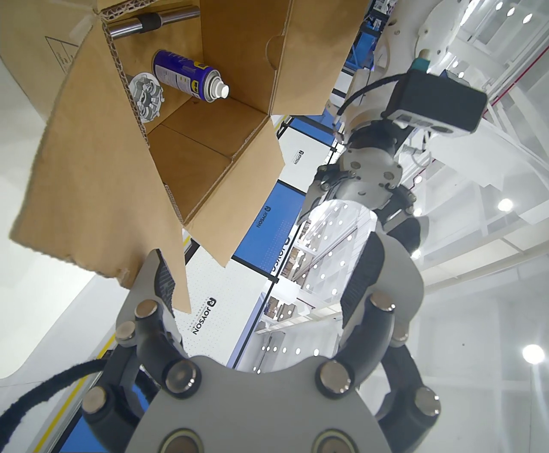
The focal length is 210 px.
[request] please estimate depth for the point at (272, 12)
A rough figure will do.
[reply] ~0.28 m
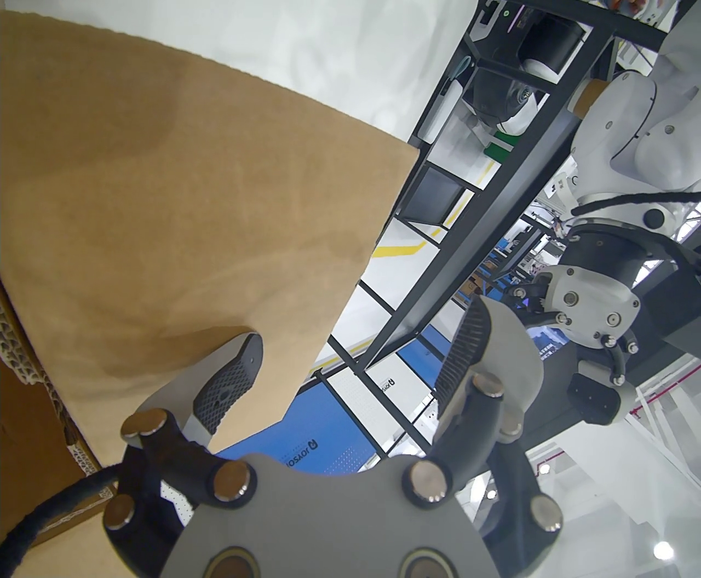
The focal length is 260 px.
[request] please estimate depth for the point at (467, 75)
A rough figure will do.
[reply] ~0.61 m
